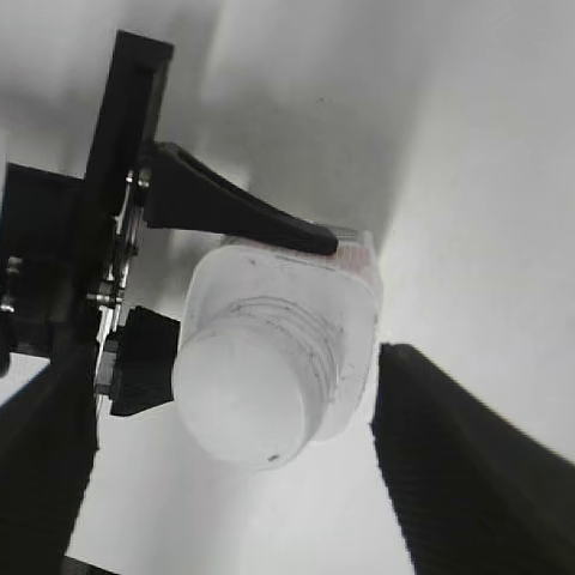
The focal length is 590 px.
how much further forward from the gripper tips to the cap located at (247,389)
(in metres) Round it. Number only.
0.02
